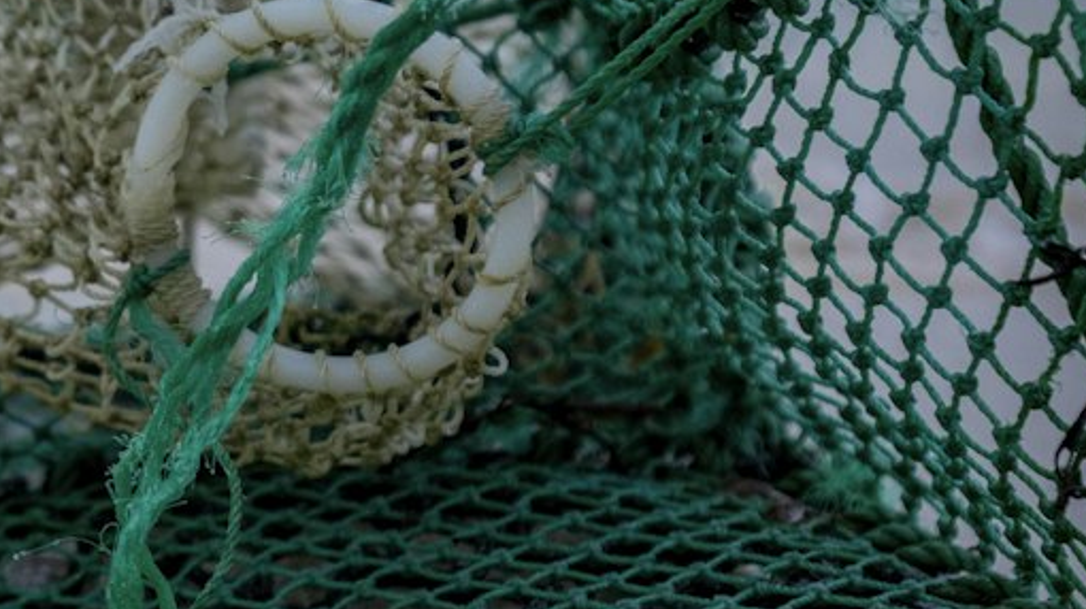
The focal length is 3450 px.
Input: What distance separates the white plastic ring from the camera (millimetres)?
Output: 867
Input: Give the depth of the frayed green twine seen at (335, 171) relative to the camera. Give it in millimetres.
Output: 720
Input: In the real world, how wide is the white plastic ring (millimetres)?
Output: 108
